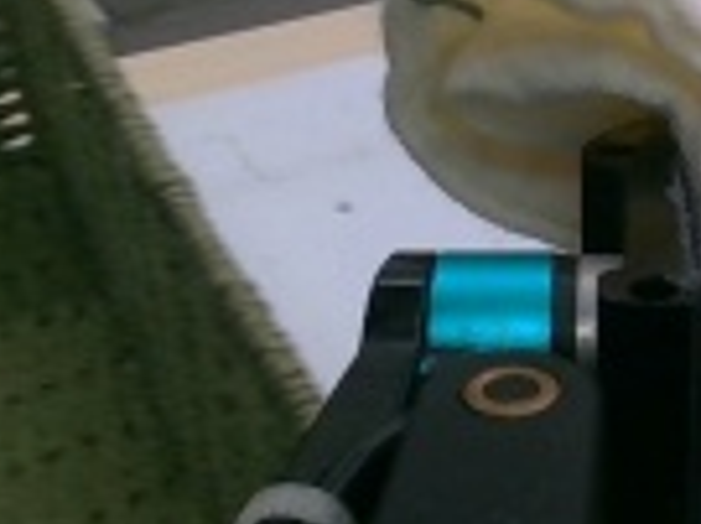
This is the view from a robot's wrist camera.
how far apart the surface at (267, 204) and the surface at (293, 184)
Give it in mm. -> About 15 mm.
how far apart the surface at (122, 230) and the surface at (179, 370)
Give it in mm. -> About 43 mm.
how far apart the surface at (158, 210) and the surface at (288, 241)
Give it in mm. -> About 167 mm.
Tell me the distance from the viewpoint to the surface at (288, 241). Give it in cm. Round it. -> About 41 cm.
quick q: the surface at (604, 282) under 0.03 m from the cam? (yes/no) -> No.
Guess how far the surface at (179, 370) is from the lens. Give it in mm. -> About 286 mm.
